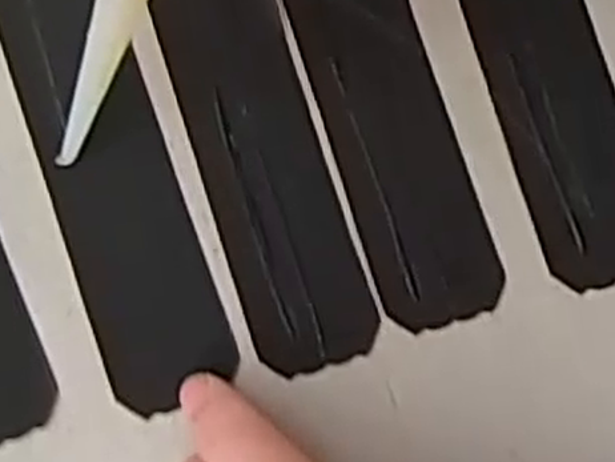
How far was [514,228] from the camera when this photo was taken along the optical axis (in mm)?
268

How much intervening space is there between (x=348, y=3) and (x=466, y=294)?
8.5 centimetres

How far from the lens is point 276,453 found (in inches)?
8.70

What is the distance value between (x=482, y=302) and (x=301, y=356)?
0.047 m

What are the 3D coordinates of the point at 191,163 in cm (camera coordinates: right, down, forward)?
(-3.0, -1.7, 26.2)

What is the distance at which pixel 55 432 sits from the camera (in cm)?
25.0

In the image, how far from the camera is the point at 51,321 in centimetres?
25.3

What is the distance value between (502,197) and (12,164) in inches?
4.92

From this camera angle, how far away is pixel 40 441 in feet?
0.819

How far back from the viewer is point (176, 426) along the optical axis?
0.824 ft

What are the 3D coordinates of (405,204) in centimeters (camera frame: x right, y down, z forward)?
(2.6, -0.7, 28.0)

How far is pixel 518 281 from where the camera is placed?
0.876ft

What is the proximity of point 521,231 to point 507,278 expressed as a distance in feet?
0.041

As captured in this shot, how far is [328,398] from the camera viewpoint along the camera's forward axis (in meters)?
0.259

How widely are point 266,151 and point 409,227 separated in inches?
1.74

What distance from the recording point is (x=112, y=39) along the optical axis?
0.241 metres

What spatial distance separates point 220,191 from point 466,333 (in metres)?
0.071

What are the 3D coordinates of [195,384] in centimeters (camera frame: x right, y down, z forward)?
(-2.7, 3.7, 24.9)
